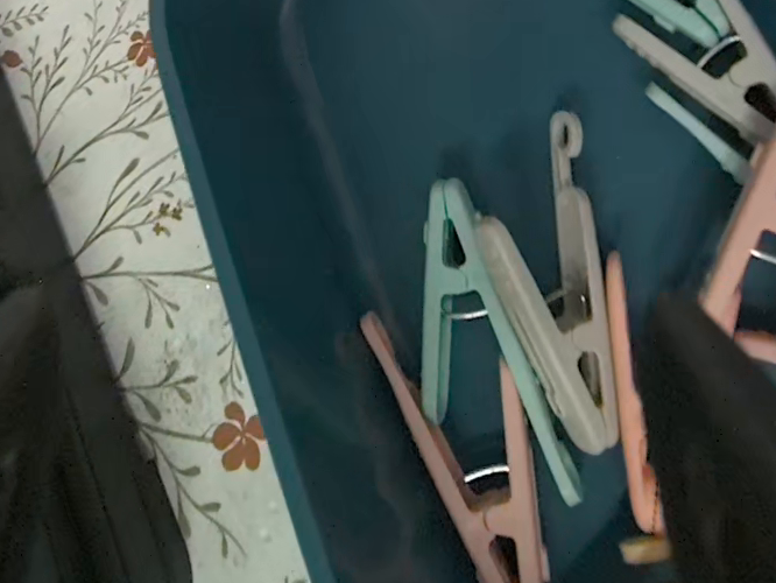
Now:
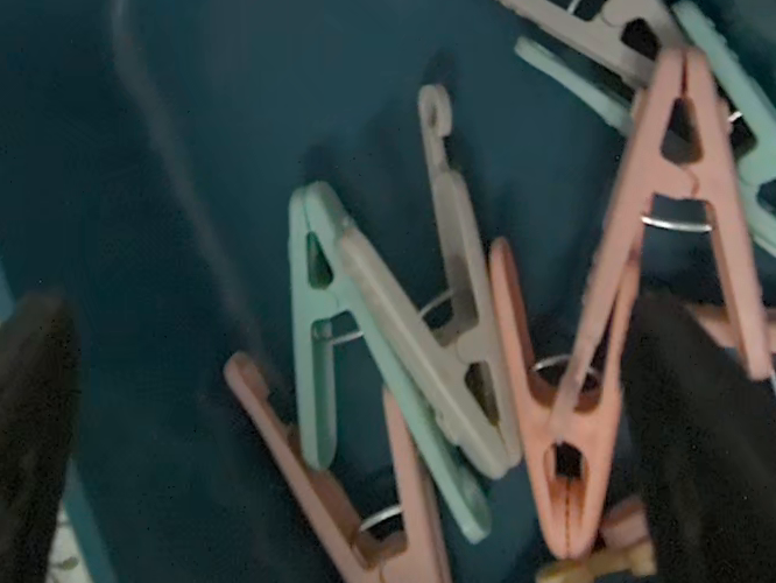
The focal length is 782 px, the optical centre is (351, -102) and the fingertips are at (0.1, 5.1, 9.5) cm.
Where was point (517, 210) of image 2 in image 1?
[629, 231]
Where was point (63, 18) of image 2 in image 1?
[250, 4]
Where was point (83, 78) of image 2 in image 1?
[259, 57]
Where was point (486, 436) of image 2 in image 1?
[591, 416]
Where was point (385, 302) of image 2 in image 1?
[516, 287]
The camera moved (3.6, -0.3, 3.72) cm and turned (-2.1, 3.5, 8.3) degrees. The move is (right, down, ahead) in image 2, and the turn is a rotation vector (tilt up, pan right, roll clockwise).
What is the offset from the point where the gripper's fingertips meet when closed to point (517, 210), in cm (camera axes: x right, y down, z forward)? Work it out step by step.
Match in image 1: (629, 231)
Lens distortion: small
Corrected for the turn = (629, 231) rotated by (2.1, -3.5, -8.3) degrees = (614, 153)
Parallax in x = 614 - 517 = 97 px
Pixels from centre = 614 - 351 = 263 px
Depth = (focal length * move right - pixels from centre * move ahead) / parallax = (782 * 3.6 - 263 * 3.72) / 97 = (2815.2 - 978.36) / 97 = 1836.84 / 97 = 18.9 cm
Right of the camera ~ 4.0 cm
Down from the camera ~ 7.1 cm
Offset = (right, down, depth) - fingertips = (4.0, 7.1, 18.9) - (0.1, 5.1, 9.5) = (3.9, 2.0, 9.4) cm
Would the fingertips close on that exact spot? no
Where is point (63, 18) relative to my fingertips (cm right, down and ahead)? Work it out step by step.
Match in image 1: (250, 4)
Lens distortion: small
Corrected for the turn = (250, 4) rotated by (2.1, -3.5, -8.3) degrees = (216, -7)
Parallax in x = 216 - 63 = 153 px
Pixels from centre = 216 - 351 = -135 px
Depth = (focal length * move right - pixels from centre * move ahead) / parallax = (782 * 3.6 - (-135) * 3.72) / 153 = (2815.2 - (-502.2)) / 153 = 3317.4 / 153 = 21.7 cm
Right of the camera ~ -8.0 cm
Down from the camera ~ 3.1 cm
Offset = (right, down, depth) - fingertips = (-8.0, 3.1, 21.7) - (0.1, 5.1, 9.5) = (-8.1, -2.0, 12.2) cm
Would the fingertips close on that exact spot? no
